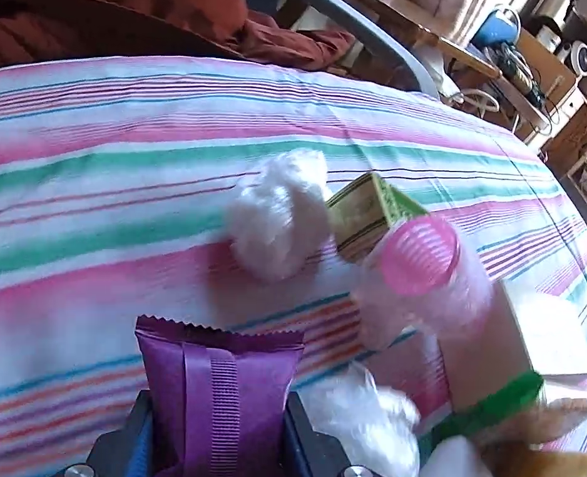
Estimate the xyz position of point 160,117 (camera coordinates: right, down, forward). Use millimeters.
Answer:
(-73, -71, 205)

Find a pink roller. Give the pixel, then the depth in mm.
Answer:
(433,270), 136 mm

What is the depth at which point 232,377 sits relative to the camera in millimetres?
91

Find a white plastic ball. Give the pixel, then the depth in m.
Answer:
(276, 226), 0.155 m

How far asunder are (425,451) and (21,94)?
11.39 inches

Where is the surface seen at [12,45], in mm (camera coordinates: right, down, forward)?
(-226, -182, 236)

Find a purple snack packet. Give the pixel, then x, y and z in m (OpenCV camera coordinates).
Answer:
(217, 395), at (-0.018, 0.039, 0.088)

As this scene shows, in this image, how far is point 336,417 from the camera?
0.110 m

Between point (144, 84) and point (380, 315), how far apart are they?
0.196 m

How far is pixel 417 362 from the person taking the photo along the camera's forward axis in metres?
0.180

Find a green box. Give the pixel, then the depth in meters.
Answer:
(377, 214), 0.162 meters

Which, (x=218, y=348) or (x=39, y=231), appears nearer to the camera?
(x=218, y=348)

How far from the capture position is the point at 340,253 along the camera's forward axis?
172 mm

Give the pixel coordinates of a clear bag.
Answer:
(370,427)

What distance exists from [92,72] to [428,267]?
0.228 meters

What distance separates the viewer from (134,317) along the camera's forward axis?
129 millimetres

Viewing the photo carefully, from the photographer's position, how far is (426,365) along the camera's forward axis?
0.182 m

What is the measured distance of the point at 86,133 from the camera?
0.576ft

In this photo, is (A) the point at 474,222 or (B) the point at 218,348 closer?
(B) the point at 218,348

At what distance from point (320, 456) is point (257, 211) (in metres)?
0.099

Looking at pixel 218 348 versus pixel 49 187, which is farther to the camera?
pixel 49 187

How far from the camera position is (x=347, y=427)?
107 millimetres
